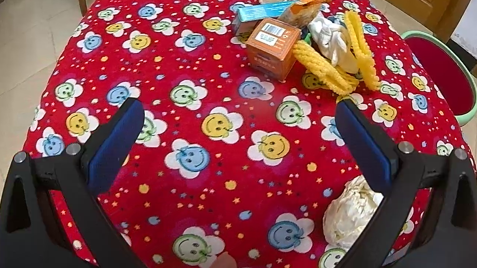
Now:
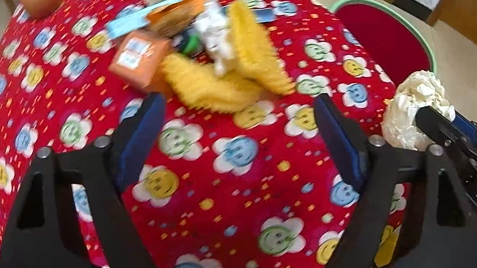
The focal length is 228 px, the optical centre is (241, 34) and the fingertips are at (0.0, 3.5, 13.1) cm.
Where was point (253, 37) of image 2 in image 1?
[363, 38]
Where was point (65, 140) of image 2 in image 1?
[177, 100]
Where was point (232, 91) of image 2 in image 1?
[342, 79]
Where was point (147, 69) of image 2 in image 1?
[284, 48]
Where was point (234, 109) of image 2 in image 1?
[340, 92]
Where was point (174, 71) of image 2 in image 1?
[305, 53]
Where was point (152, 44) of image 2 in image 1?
[286, 30]
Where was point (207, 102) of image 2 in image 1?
[328, 80]
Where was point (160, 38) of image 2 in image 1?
[293, 27]
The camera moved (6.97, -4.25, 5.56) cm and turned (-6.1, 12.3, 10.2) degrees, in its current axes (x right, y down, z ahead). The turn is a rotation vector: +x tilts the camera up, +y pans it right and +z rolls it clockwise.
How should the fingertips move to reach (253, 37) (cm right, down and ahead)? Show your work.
Same point in image 1: (363, 38)
Lens distortion: too large to triangulate
Estimated depth ≈ 18.8 cm
Right of the camera = (x − centre x) × depth ÷ focal length = (253 − 241) × 18.8 ÷ 228 = 1.0 cm
Down from the camera = (y − centre y) × depth ÷ focal length = (37 − 34) × 18.8 ÷ 228 = 0.2 cm
Offset = (right, down, depth) − fingertips = (1.0, 0.2, 18.8) − (0.0, 3.5, 13.1) = (1.0, -3.3, 5.7) cm
If I closed now, would that point be between the fingertips? no
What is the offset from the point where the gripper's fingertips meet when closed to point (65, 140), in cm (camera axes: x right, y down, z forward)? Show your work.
Same point in image 1: (177, 100)
Lens distortion: too large to triangulate
Estimated depth ≈ 15.3 cm
Right of the camera ≈ -17.0 cm
Down from the camera ≈ 10.3 cm
Offset = (right, down, depth) − fingertips = (-17.0, 10.3, 15.3) − (0.0, 3.5, 13.1) = (-17.0, 6.8, 2.2) cm
If I closed now, would that point be between the fingertips? no
